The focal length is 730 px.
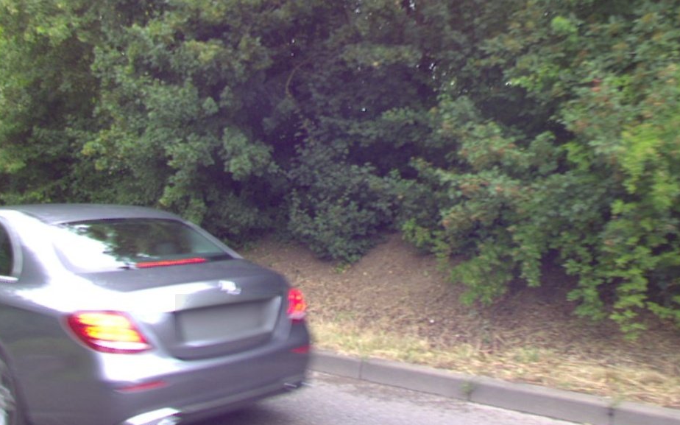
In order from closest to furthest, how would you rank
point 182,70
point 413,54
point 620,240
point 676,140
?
point 676,140
point 620,240
point 413,54
point 182,70

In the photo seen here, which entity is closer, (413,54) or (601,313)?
(601,313)

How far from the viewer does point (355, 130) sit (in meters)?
8.91

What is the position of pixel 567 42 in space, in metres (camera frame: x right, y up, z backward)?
(2.11, 1.54, -6.88)

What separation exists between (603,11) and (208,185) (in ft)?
18.1

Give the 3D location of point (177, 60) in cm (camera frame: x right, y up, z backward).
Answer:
(-197, 178, -876)

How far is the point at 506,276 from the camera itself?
736 cm

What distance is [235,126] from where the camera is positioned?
9.71 metres

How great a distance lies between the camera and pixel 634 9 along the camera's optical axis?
22.5ft

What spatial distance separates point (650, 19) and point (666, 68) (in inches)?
32.1

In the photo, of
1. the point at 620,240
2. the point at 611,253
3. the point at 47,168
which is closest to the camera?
the point at 620,240

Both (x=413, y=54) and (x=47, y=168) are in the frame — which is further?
(x=47, y=168)

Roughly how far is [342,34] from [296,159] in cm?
174

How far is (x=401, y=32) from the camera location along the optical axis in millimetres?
8659

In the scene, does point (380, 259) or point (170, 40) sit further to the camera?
point (170, 40)

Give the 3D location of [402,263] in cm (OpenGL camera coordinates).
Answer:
(74, -58, -873)

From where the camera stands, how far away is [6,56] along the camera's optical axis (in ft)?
43.6

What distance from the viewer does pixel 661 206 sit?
5817mm

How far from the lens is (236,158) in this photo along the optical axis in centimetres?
884

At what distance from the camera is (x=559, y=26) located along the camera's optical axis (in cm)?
756

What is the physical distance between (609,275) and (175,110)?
17.8 feet

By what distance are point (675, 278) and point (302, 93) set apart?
5.46 metres

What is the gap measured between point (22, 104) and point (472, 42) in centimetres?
823
